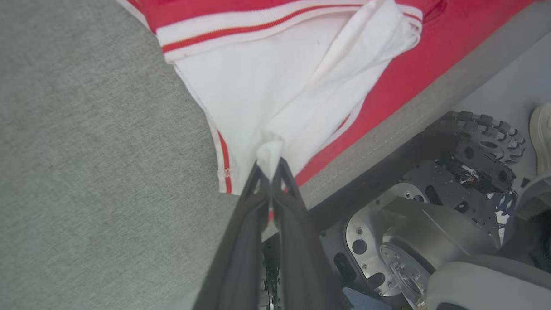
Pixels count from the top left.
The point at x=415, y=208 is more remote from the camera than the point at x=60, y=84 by 8.7 in.
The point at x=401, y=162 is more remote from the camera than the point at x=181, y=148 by 14.4 in.
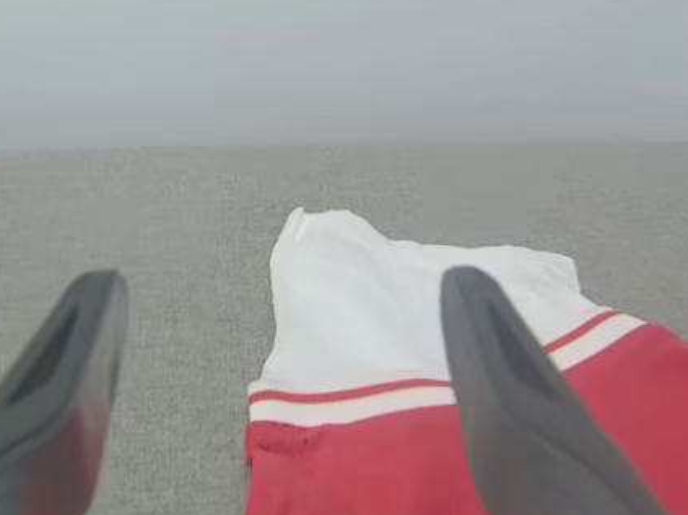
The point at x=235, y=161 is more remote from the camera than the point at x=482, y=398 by 14.8 in.
